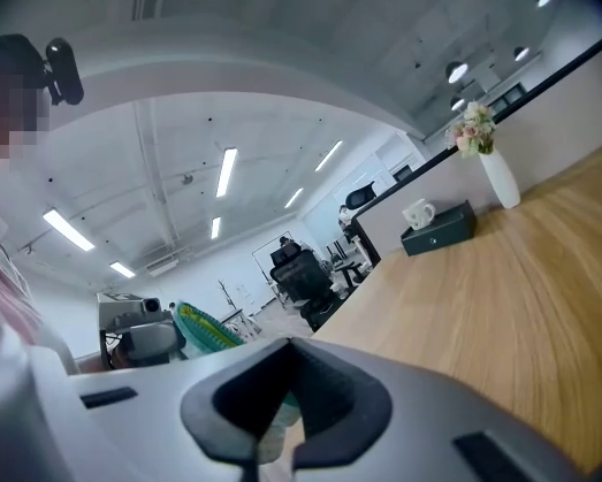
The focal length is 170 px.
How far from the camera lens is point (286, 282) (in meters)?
1.62

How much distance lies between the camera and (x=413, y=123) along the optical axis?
12.257ft

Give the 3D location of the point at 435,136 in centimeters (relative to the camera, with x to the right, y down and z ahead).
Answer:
(394.5, -310.6, 402.2)

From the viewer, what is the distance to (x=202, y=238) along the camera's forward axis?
5.16 metres

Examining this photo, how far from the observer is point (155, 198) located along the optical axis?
9.365ft

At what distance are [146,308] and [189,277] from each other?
18.352ft

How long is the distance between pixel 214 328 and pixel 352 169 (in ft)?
18.98

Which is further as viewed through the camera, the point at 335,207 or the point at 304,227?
the point at 304,227

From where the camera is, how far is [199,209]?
4.12 metres

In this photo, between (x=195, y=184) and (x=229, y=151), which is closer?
(x=229, y=151)

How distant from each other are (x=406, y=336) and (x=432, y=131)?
20.542 feet

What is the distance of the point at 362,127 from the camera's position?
459.6 centimetres

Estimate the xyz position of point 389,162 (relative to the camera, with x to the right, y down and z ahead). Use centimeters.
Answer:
(251.2, -223.4, 448.4)

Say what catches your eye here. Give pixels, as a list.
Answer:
- pouch [274, 420]

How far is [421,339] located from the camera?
0.741 feet

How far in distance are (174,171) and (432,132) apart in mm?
6654

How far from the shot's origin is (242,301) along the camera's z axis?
16.144 ft

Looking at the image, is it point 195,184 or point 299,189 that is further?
point 299,189
